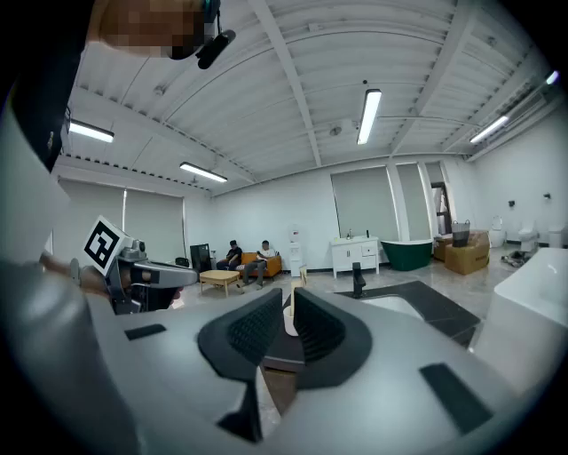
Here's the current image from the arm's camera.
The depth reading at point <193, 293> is 244 centimeters.
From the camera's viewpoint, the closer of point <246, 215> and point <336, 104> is point <336, 104>.
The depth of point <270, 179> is 367 centimeters.
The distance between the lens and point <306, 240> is 346 centimeters.
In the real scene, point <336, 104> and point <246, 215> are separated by 357 centimeters, point to point.
